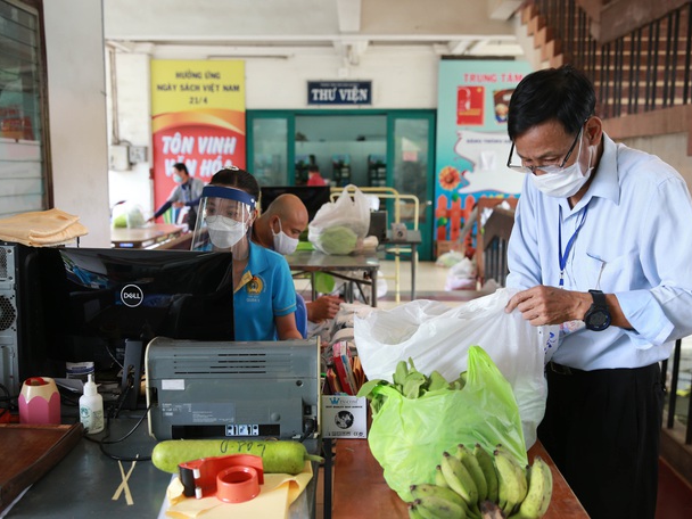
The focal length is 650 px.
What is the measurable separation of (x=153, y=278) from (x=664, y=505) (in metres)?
2.32

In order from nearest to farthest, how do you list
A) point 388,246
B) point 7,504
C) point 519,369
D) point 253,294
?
point 7,504 < point 519,369 < point 253,294 < point 388,246

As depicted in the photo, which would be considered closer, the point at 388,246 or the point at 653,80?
the point at 653,80

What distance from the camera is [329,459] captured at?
1.34 m

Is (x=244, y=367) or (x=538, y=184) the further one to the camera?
(x=538, y=184)

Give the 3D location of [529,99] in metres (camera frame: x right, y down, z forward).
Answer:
(0.43, -0.38, 1.54)

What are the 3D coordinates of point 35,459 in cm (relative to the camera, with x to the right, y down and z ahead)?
(-64, 41, 135)

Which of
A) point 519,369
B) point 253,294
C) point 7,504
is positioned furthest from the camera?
point 253,294

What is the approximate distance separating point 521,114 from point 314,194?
11.2 ft

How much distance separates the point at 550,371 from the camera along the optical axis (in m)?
1.81

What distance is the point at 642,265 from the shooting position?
1.60 m

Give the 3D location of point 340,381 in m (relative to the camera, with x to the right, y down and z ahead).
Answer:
(-0.01, 0.31, 1.66)

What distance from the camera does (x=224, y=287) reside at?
1663 mm

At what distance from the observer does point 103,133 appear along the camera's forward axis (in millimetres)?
3990

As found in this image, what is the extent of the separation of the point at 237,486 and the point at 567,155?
42.1 inches

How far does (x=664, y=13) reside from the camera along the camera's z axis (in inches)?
156

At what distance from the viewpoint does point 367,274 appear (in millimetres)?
4664

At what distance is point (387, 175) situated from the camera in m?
10.4

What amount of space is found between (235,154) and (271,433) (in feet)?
30.2

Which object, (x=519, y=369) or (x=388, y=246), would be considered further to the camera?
(x=388, y=246)

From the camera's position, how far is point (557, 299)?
1.48 m

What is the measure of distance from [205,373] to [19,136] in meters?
2.30

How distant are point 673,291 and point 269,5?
6.97 metres
